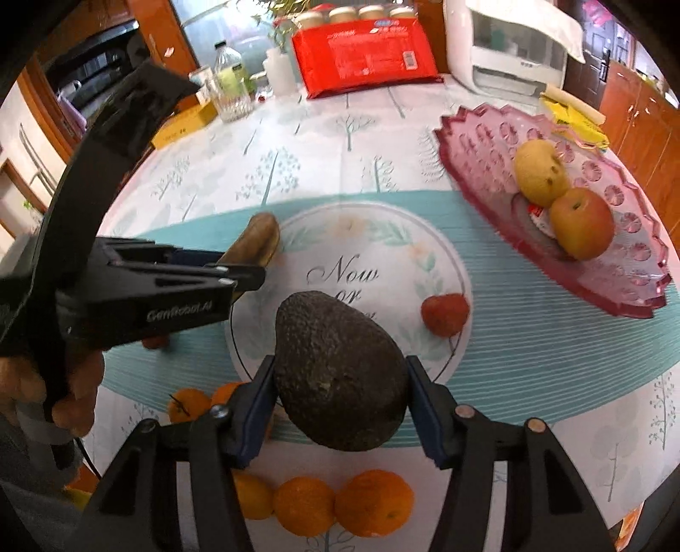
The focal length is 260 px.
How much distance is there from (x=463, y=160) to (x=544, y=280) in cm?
12.7

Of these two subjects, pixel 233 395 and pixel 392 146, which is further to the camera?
pixel 392 146

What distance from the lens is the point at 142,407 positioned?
0.588 ft

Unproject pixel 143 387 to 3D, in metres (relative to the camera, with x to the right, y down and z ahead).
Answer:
(-0.195, 0.094, 0.189)

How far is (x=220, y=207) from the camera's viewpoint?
11.19 inches

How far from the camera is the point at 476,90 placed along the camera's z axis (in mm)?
352

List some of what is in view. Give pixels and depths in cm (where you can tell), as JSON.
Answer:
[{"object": "white appliance", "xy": [514, 63]}, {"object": "glass jar", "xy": [231, 99]}, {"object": "pink glass fruit tray", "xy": [628, 271]}, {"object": "apple", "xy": [582, 223]}, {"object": "red packet", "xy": [365, 55]}, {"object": "red strawberry", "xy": [444, 314], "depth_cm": 15.3}]

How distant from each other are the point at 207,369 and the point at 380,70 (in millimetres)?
555

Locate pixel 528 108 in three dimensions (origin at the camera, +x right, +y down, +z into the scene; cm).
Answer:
(38.8, -38.2, 32.7)

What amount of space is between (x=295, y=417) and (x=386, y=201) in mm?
214

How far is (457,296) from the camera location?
0.518 feet

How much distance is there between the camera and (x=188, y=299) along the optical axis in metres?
0.090

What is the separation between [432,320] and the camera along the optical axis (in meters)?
0.158

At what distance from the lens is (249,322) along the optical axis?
0.203 m

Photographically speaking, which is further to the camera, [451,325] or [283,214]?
[283,214]

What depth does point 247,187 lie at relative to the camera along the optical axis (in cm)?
29.2

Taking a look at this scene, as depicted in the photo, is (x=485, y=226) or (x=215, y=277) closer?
(x=215, y=277)

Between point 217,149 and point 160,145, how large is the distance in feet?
1.019
